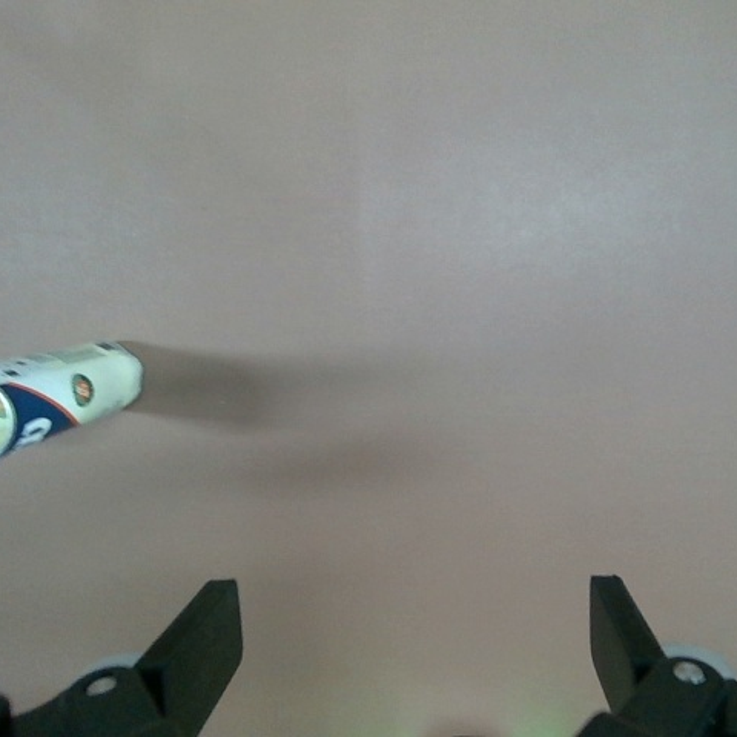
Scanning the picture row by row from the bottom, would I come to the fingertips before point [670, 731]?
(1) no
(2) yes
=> 1
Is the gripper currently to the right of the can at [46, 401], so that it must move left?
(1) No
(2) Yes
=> 2
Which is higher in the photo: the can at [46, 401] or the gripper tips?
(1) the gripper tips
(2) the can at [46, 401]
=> 2
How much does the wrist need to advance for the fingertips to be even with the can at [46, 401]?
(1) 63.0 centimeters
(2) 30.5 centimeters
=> 2
